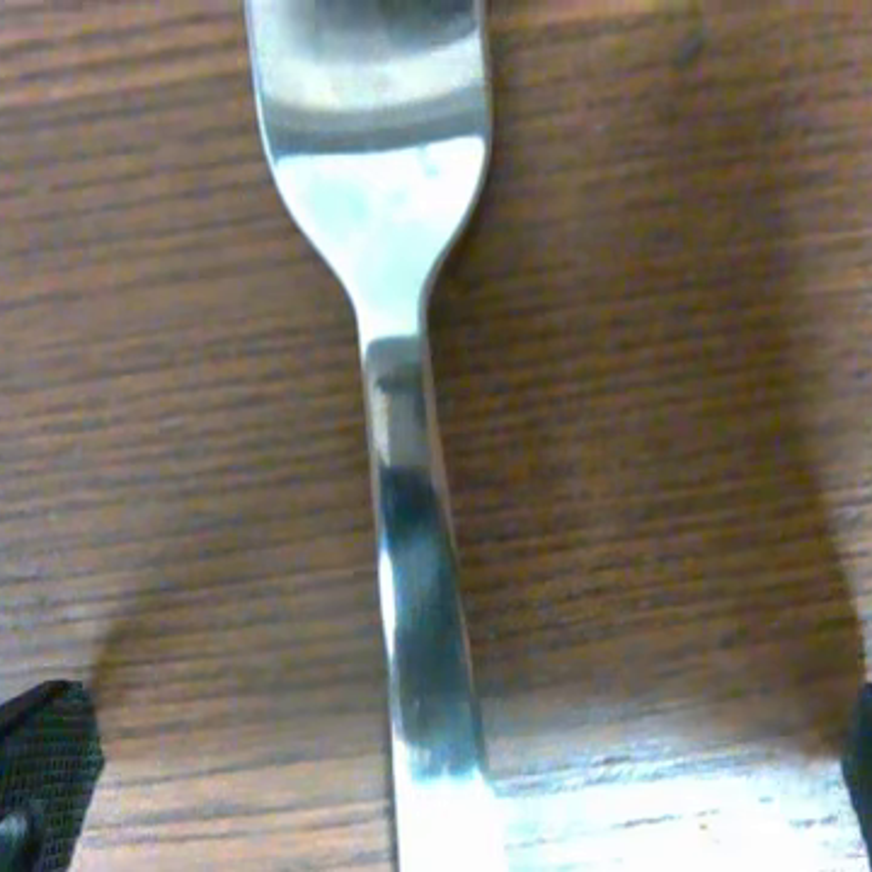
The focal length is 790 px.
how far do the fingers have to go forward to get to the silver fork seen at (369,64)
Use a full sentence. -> The forward offset of the silver fork seen at (369,64) from the gripper's fingertips along the gripper's pointing direction is 2.4 cm.
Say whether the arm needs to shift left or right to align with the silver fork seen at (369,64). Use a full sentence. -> To line up with the silver fork seen at (369,64), the gripper must shift left.
